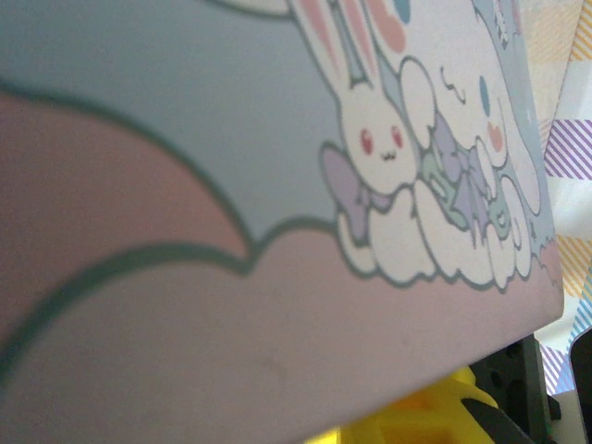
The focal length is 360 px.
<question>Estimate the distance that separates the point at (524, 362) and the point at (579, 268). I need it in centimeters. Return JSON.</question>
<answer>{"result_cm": 52.9}</answer>
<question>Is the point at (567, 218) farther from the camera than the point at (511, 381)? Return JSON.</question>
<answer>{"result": true}</answer>
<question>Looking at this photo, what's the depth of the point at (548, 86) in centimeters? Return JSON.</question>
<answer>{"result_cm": 46.1}</answer>
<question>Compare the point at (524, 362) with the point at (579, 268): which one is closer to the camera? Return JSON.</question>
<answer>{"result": "point at (524, 362)"}</answer>
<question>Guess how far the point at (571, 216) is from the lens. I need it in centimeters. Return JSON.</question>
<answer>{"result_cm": 55.2}</answer>
